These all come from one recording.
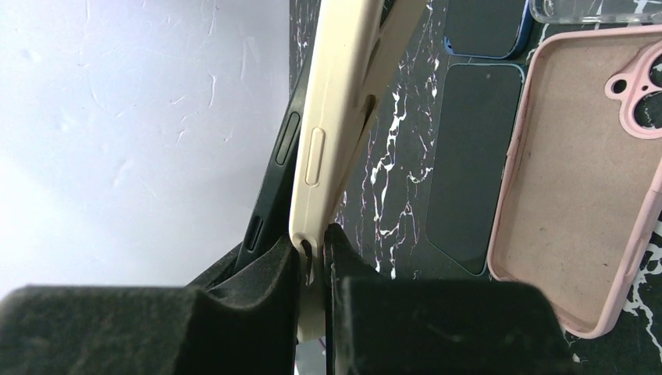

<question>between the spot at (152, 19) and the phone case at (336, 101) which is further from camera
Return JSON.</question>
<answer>{"result": "spot at (152, 19)"}</answer>
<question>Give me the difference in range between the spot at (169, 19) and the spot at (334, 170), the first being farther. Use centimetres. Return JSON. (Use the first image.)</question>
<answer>{"result_cm": 48.4}</answer>
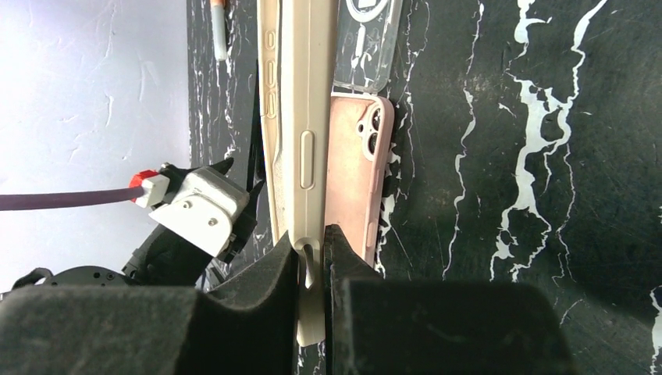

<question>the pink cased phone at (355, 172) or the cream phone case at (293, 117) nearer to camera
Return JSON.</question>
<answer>{"result": "cream phone case"}</answer>
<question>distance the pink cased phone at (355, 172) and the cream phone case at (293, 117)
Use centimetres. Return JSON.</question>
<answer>{"result_cm": 18.3}</answer>
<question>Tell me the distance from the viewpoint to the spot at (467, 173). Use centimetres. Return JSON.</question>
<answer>{"result_cm": 19.0}</answer>
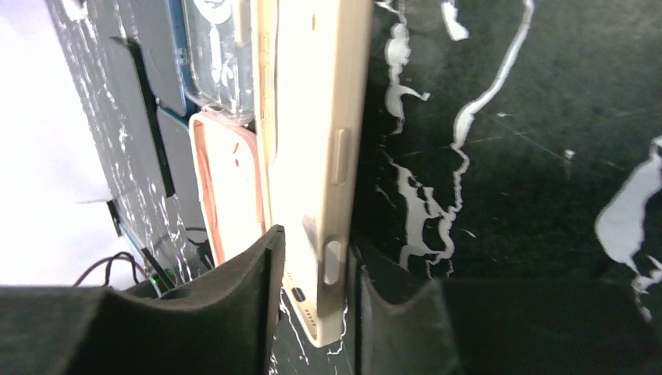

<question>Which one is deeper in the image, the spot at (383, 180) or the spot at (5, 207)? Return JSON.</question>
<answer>{"result": "spot at (5, 207)"}</answer>
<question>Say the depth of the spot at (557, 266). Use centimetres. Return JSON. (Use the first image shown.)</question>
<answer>{"result_cm": 19.2}</answer>
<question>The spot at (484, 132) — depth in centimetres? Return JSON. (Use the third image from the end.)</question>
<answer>{"result_cm": 23.0}</answer>
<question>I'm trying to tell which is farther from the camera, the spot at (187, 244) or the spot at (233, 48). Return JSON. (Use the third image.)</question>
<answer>{"result": "spot at (187, 244)"}</answer>
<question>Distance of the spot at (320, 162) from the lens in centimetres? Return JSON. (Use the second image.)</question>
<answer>{"result_cm": 9.2}</answer>
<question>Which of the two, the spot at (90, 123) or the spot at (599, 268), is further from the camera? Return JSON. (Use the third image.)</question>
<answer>{"result": "spot at (90, 123)"}</answer>
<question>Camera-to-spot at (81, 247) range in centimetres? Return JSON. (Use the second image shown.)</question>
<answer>{"result_cm": 69.0}</answer>
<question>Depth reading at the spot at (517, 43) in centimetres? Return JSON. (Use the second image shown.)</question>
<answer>{"result_cm": 16.2}</answer>
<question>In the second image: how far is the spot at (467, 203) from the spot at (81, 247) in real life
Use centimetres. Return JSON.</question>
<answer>{"result_cm": 78.1}</answer>
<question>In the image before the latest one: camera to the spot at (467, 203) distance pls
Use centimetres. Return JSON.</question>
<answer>{"result_cm": 19.2}</answer>
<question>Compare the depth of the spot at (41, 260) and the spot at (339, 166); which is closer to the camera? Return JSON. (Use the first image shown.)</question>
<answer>{"result": "spot at (339, 166)"}</answer>
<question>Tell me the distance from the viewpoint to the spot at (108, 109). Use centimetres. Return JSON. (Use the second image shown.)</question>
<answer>{"result_cm": 66.1}</answer>
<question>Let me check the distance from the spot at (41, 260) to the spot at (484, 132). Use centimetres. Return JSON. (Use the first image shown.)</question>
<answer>{"result_cm": 76.1}</answer>
